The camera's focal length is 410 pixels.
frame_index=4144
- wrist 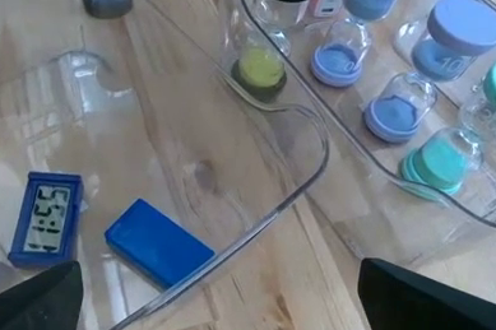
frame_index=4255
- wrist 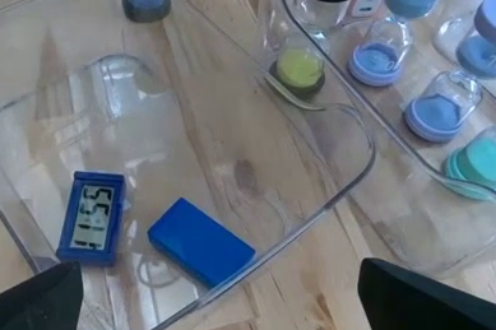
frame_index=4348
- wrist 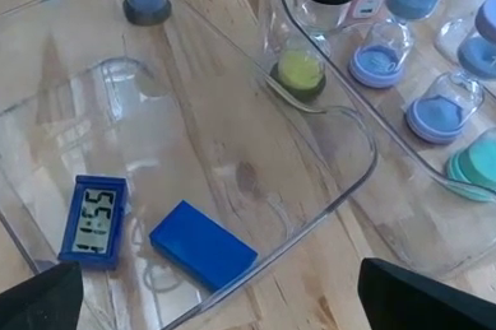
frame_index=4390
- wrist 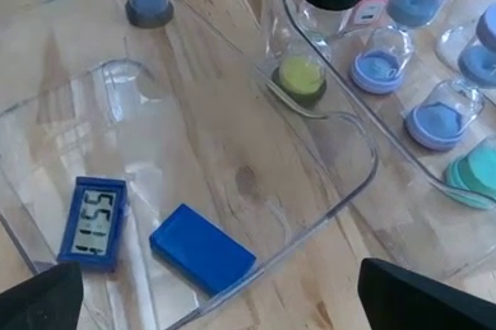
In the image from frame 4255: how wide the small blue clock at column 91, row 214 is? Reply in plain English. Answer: The small blue clock at column 91, row 214 is approximately 3.8 centimetres in width.
